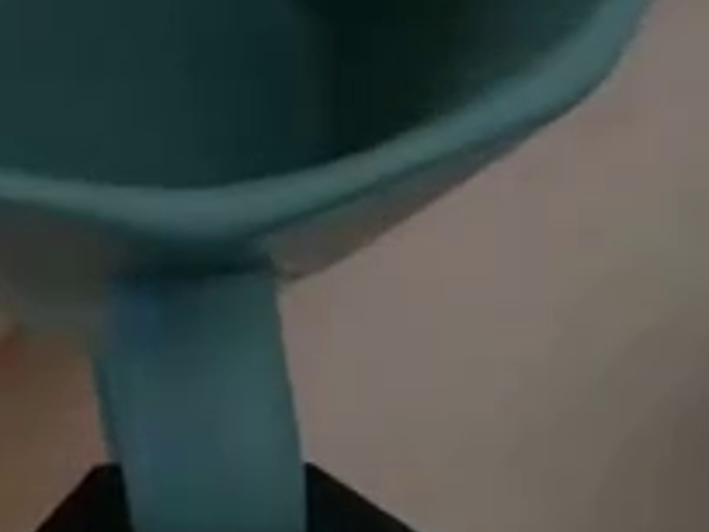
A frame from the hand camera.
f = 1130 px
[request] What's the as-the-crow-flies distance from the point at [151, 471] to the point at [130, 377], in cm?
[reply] ~0.8 centimetres
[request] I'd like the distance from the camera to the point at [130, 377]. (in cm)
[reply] ~9.7 centimetres
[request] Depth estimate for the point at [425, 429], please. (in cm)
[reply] ~21.8 centimetres
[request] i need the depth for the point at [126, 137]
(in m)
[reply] ~0.154 metres
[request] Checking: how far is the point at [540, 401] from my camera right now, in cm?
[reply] ~22.7 centimetres
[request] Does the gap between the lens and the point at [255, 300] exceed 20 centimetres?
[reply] no
